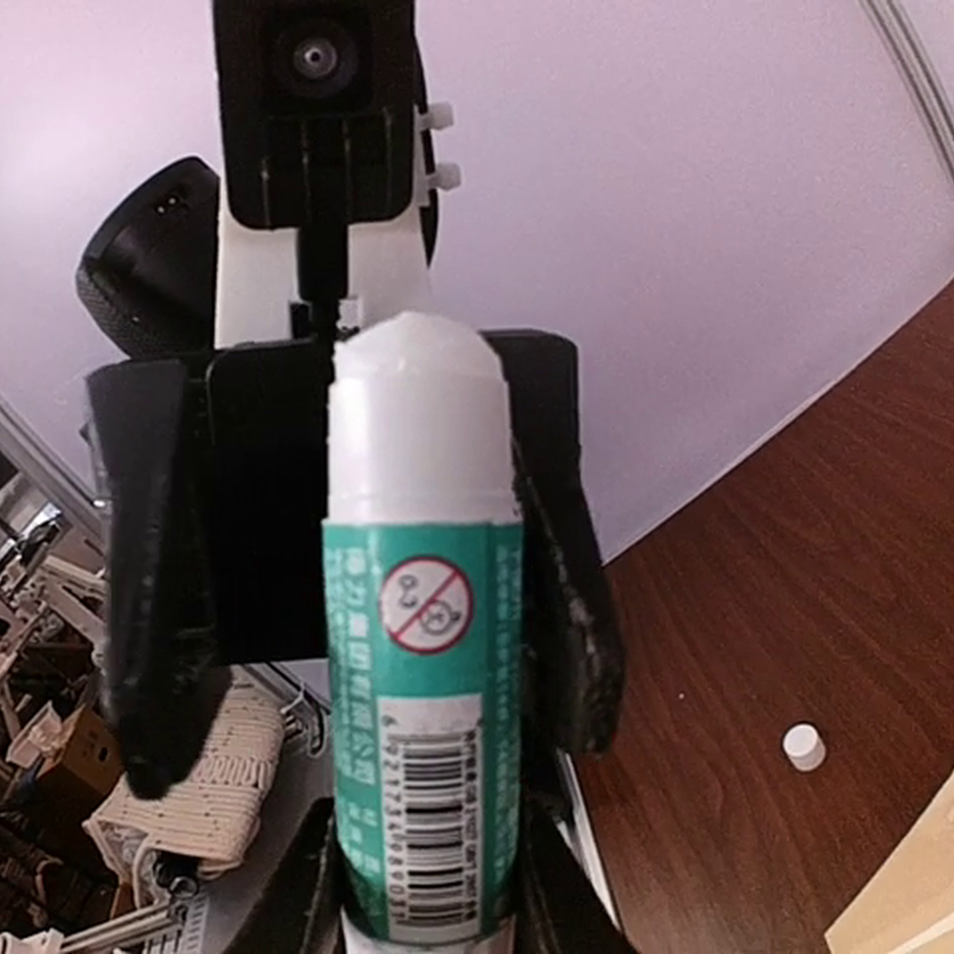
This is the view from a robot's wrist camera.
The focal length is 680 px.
* **claw tip to the white-and-teal glue stick tube at (426,545) distance:** 52 millimeters
* **distance, fingertips to the green label at (420,597):** 48 millimeters
